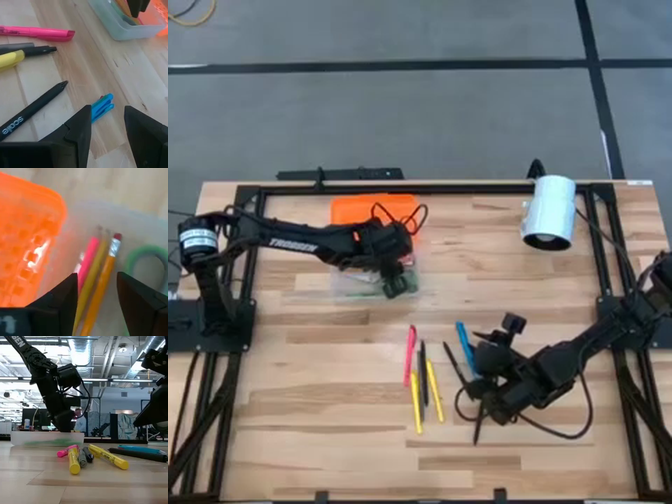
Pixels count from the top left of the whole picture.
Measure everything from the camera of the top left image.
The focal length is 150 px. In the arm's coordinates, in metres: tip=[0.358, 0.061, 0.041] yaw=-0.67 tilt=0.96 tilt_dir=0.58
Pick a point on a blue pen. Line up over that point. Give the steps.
Blue pen: pixel (100, 107)
Where the gripper would land: (79, 130)
Offset right in the picture ≈ 0.021 m
Offset up in the picture ≈ 0.027 m
Picture right, in the arm's axes = (cos(yaw), sin(yaw)) = (cos(-0.67), sin(-0.67)) = (0.784, -0.621)
Picture up, in the arm's axes = (-sin(yaw), cos(yaw)) = (0.621, 0.784)
Move = offset right × picture right + offset up × picture up = 0.021 × (0.784, -0.621) + 0.027 × (0.621, 0.784) = (0.033, 0.008) m
Target = tip + move = (0.358, 0.061) + (0.033, 0.008) = (0.391, 0.069) m
Distance to move = √(0.033² + 0.008²) = 0.034 m
Lined up to begin with (within 0.02 m)? 0.034 ≥ 0.02, so no
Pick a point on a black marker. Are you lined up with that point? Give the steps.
Black marker: pixel (28, 114)
Where the gripper would land: (79, 130)
Offset right in the picture ≈ -0.052 m
Offset up in the picture ≈ 0.008 m
Picture right, in the arm's axes = (cos(yaw), sin(yaw)) = (cos(-0.67), sin(-0.67)) = (0.784, -0.621)
Picture up, in the arm's axes = (-sin(yaw), cos(yaw)) = (0.621, 0.784)
Move = offset right × picture right + offset up × picture up = -0.052 × (0.784, -0.621) + 0.008 × (0.621, 0.784) = (-0.036, 0.039) m
Target = tip + move = (0.358, 0.061) + (-0.036, 0.039) = (0.322, 0.100) m
Distance to move = √((-0.036)² + 0.039²) = 0.053 m
Lined up (within 0.02 m)? 0.053 ≥ 0.02, so no
